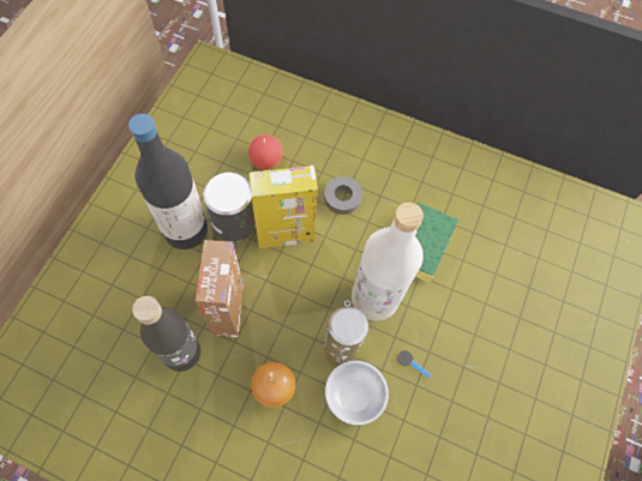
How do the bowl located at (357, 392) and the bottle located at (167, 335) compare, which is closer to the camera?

Pretty sure it's the bottle.

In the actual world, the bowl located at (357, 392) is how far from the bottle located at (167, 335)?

About 30.5 cm apart.

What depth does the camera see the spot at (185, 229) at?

That's 87.5 cm.

